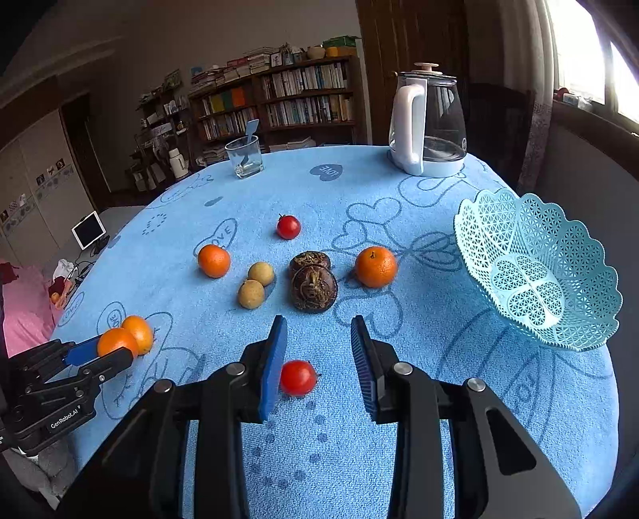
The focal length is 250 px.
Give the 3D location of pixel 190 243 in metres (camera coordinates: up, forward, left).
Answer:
(0.026, 0.327, 0.186)

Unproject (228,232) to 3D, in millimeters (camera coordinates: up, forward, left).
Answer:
(42, 332, 125)

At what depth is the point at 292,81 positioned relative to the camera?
1524 mm

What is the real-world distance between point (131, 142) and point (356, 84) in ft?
10.750

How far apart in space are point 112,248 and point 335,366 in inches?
17.97

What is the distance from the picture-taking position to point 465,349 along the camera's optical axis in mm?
163

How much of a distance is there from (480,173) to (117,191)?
5172mm

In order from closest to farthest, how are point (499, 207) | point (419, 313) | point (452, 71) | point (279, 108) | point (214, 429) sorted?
point (214, 429) < point (419, 313) < point (499, 207) < point (452, 71) < point (279, 108)

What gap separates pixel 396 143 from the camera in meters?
0.329

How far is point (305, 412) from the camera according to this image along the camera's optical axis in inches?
5.93

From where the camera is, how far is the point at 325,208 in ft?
1.091

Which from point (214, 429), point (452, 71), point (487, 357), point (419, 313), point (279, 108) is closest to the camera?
point (214, 429)

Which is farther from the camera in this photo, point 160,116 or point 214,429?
point 160,116

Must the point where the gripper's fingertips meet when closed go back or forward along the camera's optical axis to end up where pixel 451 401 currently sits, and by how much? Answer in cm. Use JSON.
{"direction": "back", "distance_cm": 7.1}

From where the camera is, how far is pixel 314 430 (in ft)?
0.455

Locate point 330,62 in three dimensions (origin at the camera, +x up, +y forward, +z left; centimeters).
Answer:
(143.0, 133.5, -9.6)

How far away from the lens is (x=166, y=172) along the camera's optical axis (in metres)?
1.848

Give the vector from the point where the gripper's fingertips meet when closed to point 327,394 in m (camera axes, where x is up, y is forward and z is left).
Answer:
(-0.060, 0.030, -0.007)

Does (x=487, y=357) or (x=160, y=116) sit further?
(x=160, y=116)

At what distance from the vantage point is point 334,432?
137 millimetres

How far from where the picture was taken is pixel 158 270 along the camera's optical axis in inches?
11.54

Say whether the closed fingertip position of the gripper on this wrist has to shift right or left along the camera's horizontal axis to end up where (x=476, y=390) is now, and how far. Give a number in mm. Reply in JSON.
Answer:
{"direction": "right", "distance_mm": 47}

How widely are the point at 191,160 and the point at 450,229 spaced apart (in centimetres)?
251.4

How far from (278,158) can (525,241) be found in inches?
20.25

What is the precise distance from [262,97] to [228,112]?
436mm

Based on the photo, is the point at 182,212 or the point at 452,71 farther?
the point at 452,71

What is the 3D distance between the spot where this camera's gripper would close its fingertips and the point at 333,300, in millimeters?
82
